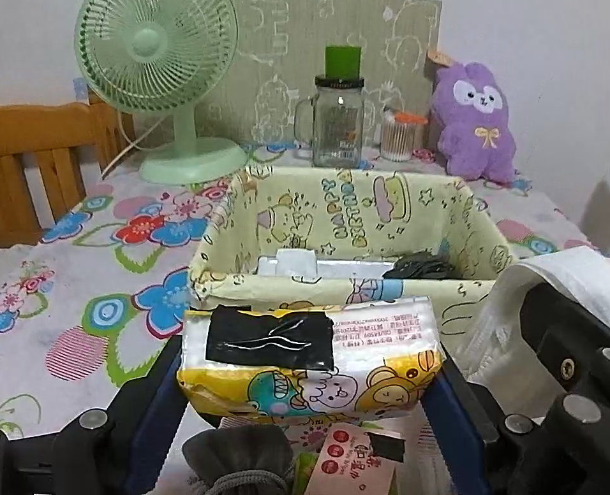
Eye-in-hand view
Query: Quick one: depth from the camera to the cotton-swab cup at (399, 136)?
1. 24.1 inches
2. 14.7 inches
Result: 1
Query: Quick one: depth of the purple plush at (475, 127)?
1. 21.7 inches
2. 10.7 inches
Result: 1
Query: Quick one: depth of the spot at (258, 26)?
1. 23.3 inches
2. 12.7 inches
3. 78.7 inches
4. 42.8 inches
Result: 1
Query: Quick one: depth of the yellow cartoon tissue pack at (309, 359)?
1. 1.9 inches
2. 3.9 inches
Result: 2
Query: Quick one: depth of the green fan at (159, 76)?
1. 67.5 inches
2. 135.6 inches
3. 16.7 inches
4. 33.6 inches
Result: 3
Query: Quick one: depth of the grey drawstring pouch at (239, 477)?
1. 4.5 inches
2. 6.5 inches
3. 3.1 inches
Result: 2
